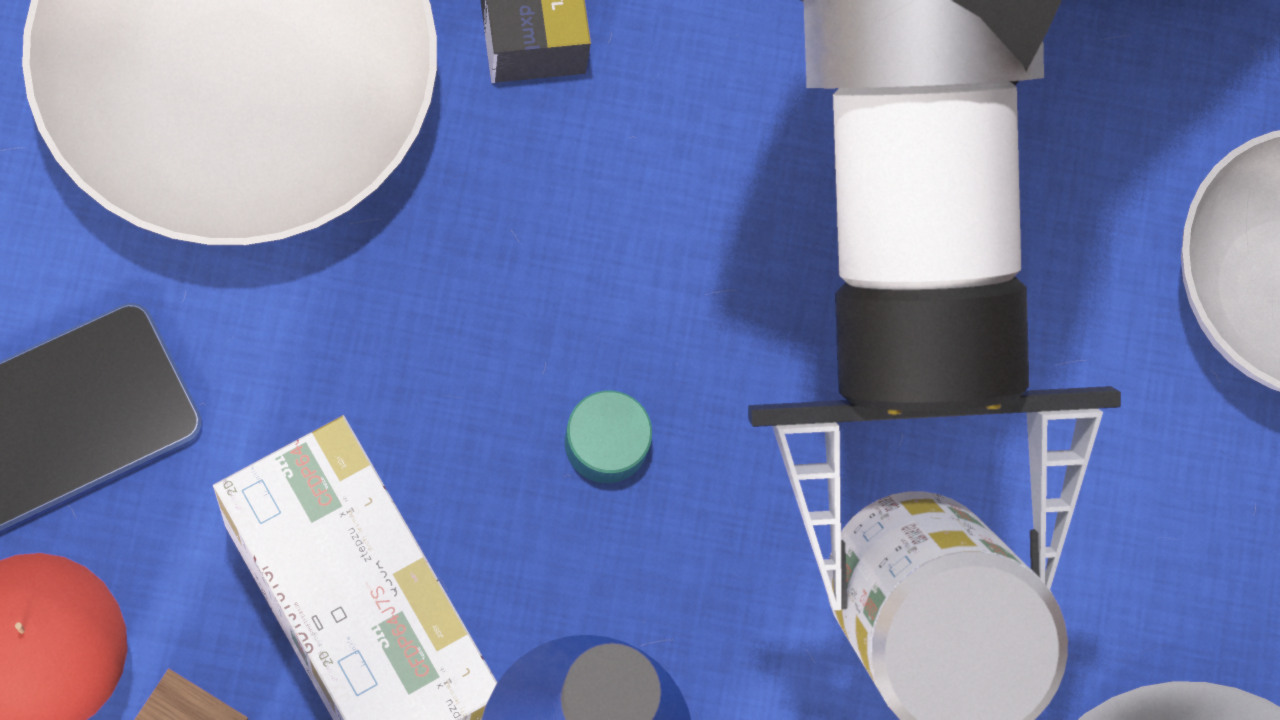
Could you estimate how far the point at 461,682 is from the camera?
102.9 cm

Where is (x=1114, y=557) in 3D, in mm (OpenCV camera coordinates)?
(209, 87, 1149)

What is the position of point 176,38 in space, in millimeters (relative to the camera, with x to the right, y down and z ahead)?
(-208, -145, 1173)

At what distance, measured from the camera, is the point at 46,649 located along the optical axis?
3.378ft

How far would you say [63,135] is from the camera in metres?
1.124

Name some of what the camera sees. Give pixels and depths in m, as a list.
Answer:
- bowl (229, 106): 1.166 m

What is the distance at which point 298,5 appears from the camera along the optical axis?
118.1 cm

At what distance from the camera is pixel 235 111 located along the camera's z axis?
1.166 meters

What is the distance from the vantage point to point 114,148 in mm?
1145

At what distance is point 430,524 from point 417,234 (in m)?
0.132

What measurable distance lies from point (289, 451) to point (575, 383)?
0.153m

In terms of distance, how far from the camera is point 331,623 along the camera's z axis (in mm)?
1031

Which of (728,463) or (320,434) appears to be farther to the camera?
(728,463)

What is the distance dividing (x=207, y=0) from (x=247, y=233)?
12.6 centimetres

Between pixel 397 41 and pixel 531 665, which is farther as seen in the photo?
pixel 397 41

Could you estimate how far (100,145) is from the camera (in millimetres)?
1141

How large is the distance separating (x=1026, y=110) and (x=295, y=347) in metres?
0.353

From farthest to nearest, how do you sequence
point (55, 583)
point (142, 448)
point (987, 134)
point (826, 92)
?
point (826, 92), point (142, 448), point (55, 583), point (987, 134)
